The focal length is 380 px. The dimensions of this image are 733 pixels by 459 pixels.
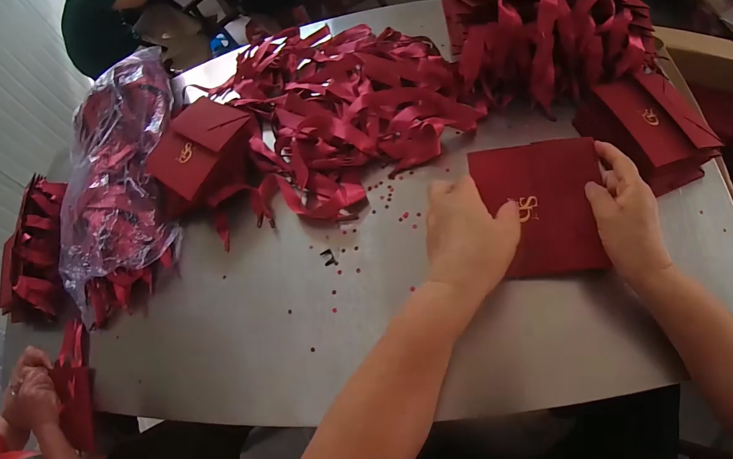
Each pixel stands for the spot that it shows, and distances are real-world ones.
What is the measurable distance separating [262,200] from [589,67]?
45.4 cm

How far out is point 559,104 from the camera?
17.45 inches

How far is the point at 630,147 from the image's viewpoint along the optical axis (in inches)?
13.94

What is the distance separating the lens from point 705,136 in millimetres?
311

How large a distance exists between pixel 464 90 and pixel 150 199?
18.24 inches

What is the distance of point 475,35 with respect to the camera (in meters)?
0.40

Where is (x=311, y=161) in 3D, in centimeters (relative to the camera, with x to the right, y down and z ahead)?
(-6.8, -8.5, 46.6)

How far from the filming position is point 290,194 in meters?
0.46

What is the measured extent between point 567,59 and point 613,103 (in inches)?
3.18

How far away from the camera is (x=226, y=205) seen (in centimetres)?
51.0

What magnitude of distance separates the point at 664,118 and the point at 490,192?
254mm

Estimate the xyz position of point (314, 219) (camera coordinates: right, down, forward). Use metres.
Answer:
(-0.063, -0.013, 0.455)

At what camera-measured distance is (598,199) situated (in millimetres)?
314

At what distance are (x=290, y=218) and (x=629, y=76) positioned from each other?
1.580 feet

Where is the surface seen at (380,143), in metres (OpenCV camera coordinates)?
(0.015, -0.106, 0.462)

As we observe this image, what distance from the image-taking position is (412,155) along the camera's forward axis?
1.479 feet

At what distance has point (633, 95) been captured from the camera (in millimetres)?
375

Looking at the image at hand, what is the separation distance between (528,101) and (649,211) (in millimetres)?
238
